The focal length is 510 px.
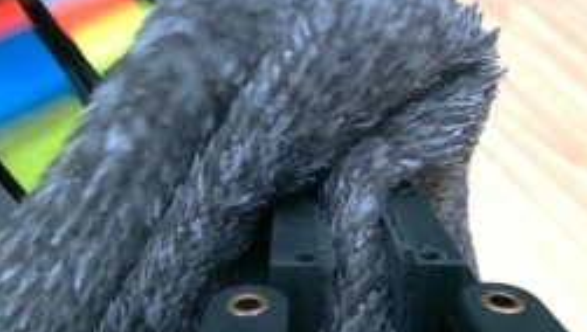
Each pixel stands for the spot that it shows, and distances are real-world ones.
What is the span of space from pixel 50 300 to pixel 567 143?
29.4 centimetres

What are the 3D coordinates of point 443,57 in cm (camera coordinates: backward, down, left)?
(-9.0, -1.9, -2.7)

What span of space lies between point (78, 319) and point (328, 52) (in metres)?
0.058

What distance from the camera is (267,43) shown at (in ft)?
0.323

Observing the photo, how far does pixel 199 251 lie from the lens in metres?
0.082

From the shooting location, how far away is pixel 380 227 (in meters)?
0.086

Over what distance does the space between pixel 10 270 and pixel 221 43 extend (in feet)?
0.173

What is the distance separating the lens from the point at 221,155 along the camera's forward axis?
8.2 centimetres

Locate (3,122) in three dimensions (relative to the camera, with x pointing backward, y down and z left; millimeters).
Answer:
(-98, -8, 55)

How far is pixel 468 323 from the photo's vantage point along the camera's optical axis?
0.211 feet

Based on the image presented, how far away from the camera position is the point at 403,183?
9.4 centimetres

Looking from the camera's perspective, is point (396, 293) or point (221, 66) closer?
point (396, 293)

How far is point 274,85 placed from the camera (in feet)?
0.328

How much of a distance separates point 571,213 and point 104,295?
0.815 ft

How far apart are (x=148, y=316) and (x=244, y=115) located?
0.036m

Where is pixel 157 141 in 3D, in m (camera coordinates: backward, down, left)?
(-0.090, -0.004, 0.024)

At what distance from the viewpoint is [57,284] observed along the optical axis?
0.251 feet

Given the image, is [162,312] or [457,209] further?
[457,209]

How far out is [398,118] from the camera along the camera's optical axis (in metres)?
0.093
